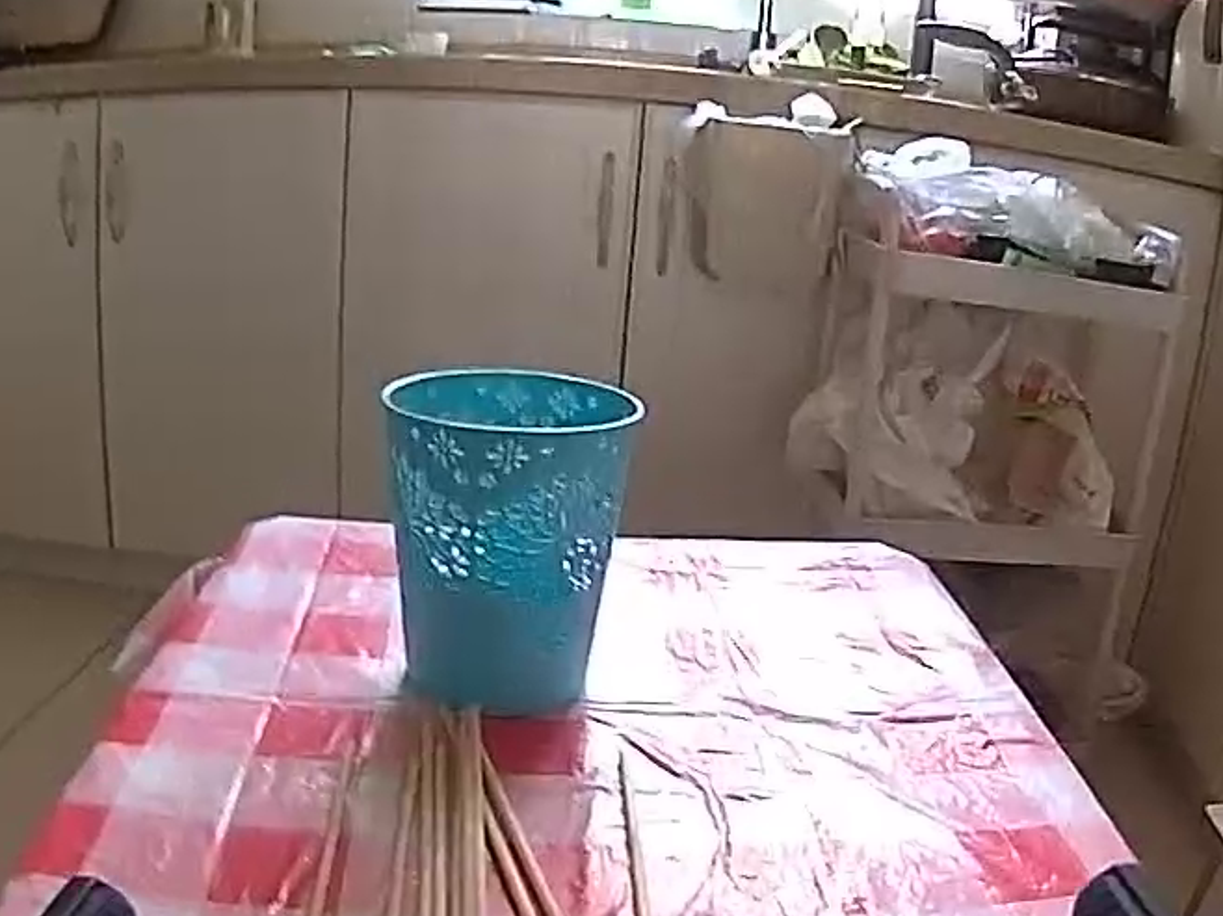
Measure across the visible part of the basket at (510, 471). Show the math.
Real size ≈ 11.0 cm
Edge pixels: (395, 525), (609, 555)
Apparent size = sqrt((609 - 395)^2 + (555 - 525)^2) = 216 px
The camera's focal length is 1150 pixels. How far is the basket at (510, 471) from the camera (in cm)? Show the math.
Depth = focal length * real size / apparent size = 1150 * 11.0 / 216 = 58.6 cm
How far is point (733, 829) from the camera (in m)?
0.52
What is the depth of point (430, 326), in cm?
145.8
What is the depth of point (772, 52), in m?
1.65
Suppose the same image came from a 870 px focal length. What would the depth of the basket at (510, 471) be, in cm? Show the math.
Depth = focal length * real size / apparent size = 870 * 11.0 / 216 = 44.3 cm
